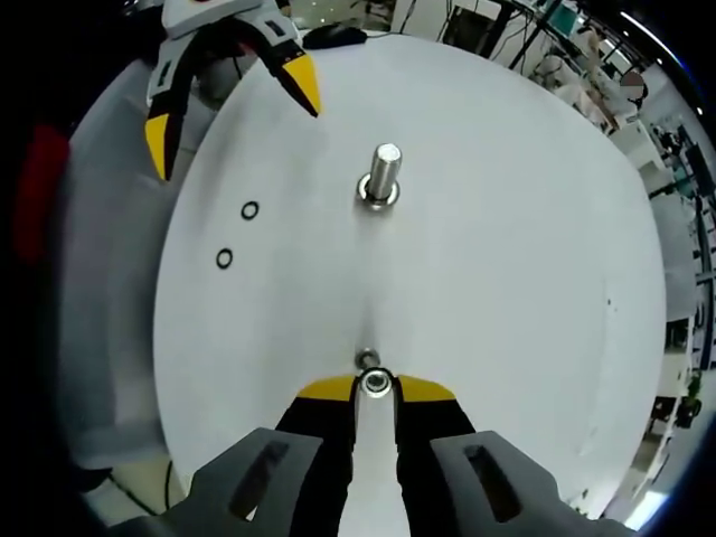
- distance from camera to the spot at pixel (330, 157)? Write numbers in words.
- Twenty-one centimetres
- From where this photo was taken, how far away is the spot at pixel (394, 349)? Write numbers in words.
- Nineteen centimetres
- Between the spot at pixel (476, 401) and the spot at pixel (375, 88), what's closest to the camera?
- The spot at pixel (476, 401)
